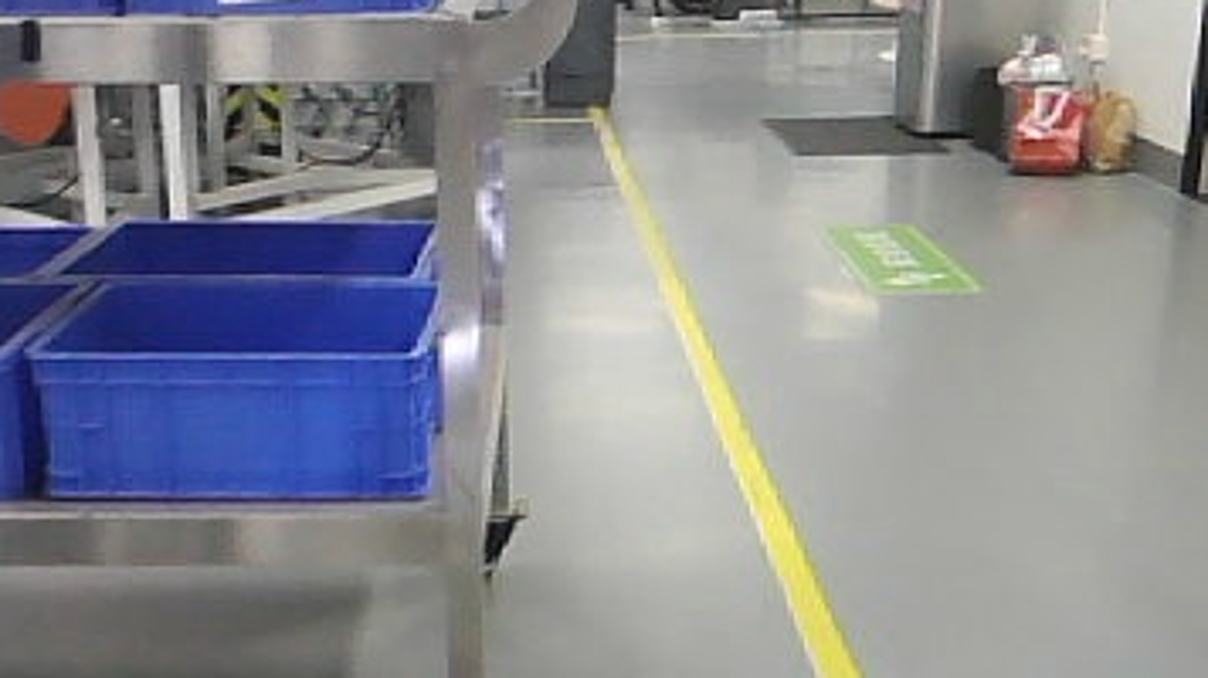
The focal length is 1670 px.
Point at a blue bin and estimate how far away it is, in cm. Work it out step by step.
Pixel: (276, 391)
Opposite edges: (39, 389), (436, 389)
Size in pixels = 436 − 39 = 397 px
Actual size ≈ 40.1 cm
Distance = focal length × actual size / size in pixels = 1670 × 40.1 / 397 = 168.7 cm
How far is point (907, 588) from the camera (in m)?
2.440
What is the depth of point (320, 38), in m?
1.519
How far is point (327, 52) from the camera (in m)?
1.522
